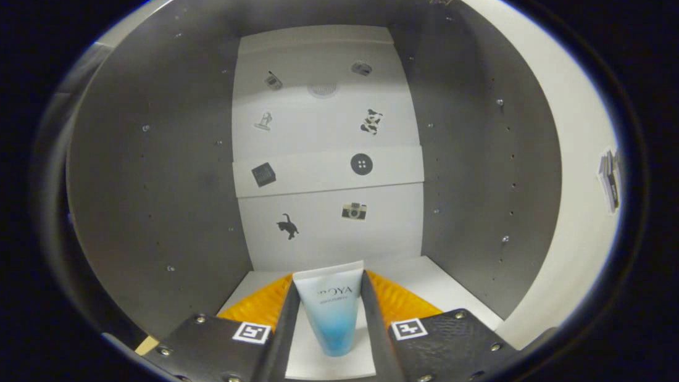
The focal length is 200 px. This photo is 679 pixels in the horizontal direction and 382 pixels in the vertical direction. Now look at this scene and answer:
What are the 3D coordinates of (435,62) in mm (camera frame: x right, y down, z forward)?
(154, -232, 229)

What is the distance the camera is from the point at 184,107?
0.583 feet

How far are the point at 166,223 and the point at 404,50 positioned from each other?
515mm

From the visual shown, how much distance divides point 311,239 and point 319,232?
2.1 cm

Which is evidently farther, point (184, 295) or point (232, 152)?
point (232, 152)

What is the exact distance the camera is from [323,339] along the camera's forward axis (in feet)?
0.424

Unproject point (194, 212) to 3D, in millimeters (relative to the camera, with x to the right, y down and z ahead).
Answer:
(-180, 30, 205)

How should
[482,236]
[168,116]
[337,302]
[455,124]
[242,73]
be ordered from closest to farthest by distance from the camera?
[337,302] < [168,116] < [482,236] < [455,124] < [242,73]

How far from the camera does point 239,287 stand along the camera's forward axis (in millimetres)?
271

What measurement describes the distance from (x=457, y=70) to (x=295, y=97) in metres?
0.278

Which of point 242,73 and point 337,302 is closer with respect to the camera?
point 337,302

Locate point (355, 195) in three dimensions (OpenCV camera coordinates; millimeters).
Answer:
(28, 9, 356)

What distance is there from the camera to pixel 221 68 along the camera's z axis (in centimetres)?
25.2

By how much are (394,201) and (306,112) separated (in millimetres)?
245

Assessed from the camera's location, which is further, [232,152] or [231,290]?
[232,152]

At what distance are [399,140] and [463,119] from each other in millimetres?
149

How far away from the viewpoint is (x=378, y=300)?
0.321 feet

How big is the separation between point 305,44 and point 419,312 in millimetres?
508

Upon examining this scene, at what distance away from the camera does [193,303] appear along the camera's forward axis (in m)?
0.151

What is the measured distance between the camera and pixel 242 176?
334mm

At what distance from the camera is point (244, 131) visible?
0.328 meters

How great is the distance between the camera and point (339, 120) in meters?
0.343

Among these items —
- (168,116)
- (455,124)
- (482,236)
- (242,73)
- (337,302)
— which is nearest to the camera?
(337,302)
